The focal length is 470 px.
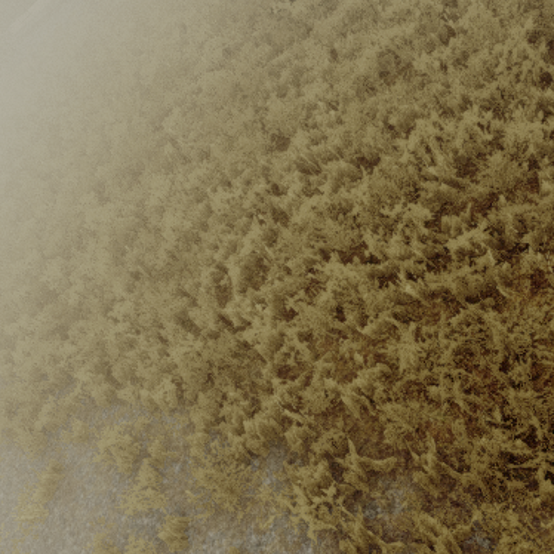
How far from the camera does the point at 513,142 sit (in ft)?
18.2

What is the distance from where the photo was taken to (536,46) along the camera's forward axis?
6006 millimetres

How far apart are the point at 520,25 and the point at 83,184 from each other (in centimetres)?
939

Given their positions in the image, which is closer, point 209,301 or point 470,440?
point 470,440

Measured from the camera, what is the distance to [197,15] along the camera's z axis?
11.9m

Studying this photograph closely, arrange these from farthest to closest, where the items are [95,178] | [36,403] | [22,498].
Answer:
[95,178]
[36,403]
[22,498]

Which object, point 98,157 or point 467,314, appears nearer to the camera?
point 467,314

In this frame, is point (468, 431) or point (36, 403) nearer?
point (468, 431)

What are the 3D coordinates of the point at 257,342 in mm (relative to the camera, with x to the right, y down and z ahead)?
(-307, 874, 6340)

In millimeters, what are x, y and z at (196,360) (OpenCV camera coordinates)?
(-1038, 1045, 5842)

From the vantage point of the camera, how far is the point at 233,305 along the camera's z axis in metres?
6.48

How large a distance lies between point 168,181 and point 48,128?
901cm

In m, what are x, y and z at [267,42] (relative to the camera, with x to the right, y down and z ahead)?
(-0.27, -4.99, 10.12)

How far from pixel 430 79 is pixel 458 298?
11.4ft

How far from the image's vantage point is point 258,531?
4881 mm

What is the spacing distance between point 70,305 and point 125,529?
14.3ft

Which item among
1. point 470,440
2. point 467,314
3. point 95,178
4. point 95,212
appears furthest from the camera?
point 95,178

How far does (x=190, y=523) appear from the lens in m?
5.32

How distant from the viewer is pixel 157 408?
659 cm

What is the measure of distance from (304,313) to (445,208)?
2032 mm

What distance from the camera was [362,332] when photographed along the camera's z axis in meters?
5.34

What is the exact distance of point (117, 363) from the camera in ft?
23.0

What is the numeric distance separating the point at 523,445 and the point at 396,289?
184cm
